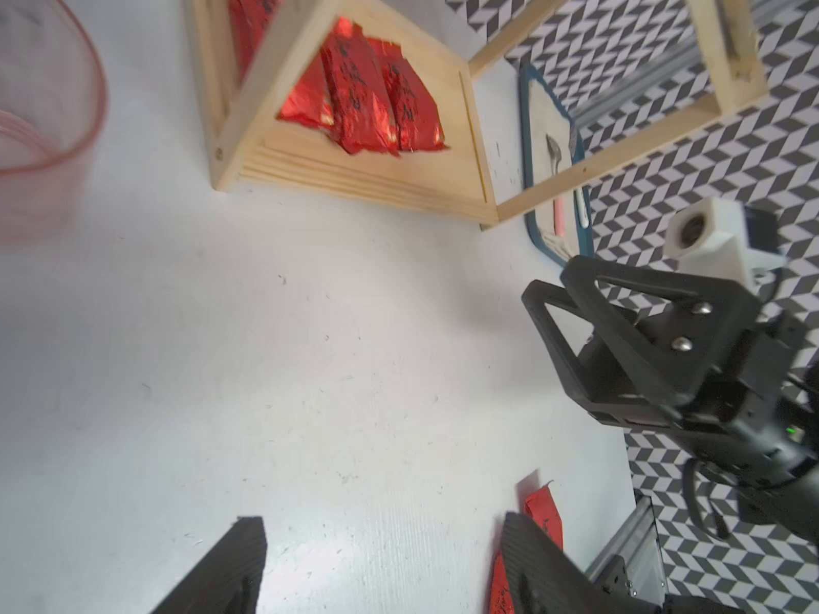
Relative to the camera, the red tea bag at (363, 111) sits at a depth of 25 centimeters.
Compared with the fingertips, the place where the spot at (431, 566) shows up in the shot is lower.
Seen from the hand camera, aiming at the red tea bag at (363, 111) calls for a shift up.
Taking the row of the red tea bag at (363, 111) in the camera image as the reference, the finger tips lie below it.
